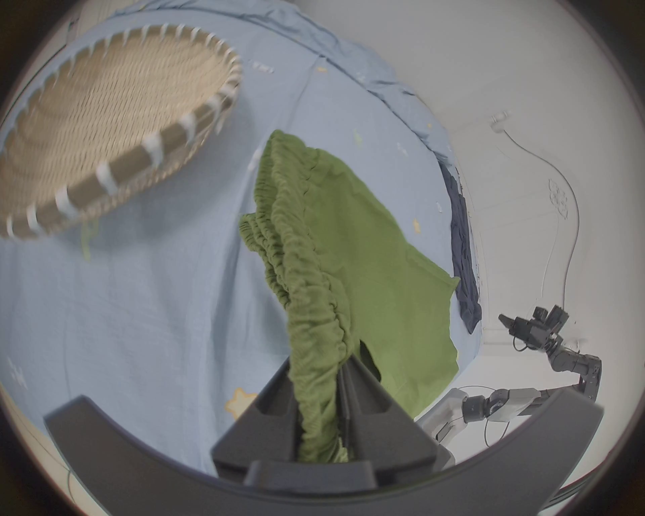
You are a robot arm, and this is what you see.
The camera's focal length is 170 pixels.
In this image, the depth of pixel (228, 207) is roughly 150 mm.
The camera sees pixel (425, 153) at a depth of 565 mm.
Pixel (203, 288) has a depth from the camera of 129 mm.
